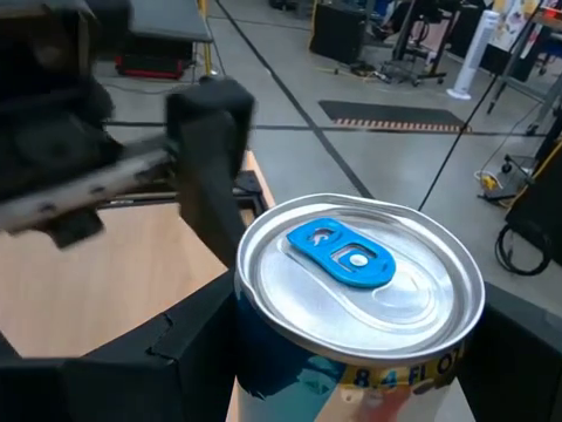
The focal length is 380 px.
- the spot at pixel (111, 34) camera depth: 15.8 centimetres
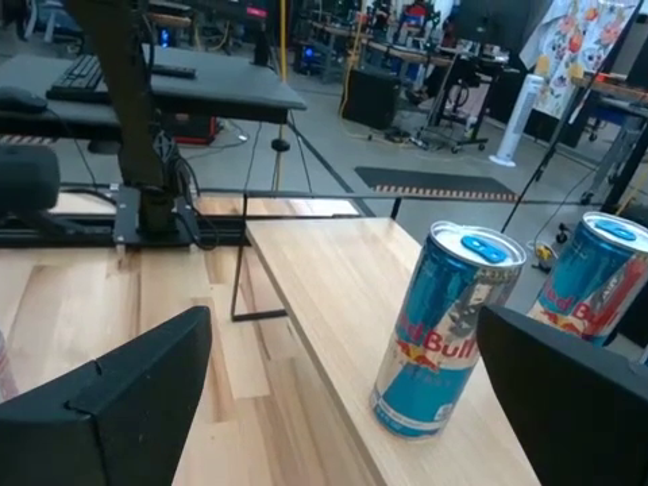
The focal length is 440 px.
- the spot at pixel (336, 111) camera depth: 507.2 centimetres
